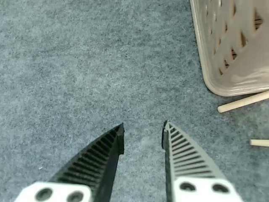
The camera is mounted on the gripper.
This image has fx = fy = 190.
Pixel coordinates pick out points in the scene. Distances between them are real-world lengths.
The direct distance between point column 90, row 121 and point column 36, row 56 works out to 4 inches.
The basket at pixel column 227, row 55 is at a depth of 4 inches.
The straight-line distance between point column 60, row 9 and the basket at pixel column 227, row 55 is 7 inches.
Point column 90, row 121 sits 7 inches from the camera.
